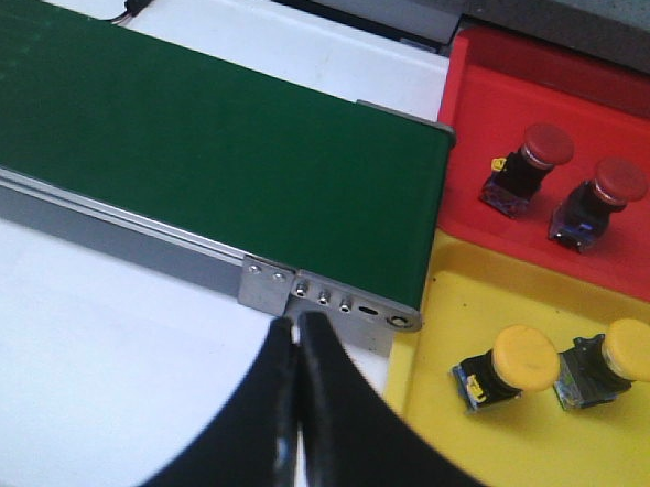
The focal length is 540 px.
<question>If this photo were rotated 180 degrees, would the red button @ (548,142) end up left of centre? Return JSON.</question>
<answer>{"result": "yes"}</answer>
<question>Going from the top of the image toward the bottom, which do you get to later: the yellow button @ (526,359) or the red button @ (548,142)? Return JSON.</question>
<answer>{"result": "the yellow button"}</answer>
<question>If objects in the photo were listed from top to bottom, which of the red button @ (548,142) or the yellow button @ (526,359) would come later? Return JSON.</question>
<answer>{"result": "the yellow button"}</answer>
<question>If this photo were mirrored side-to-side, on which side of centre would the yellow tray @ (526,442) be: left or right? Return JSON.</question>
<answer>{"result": "left"}</answer>
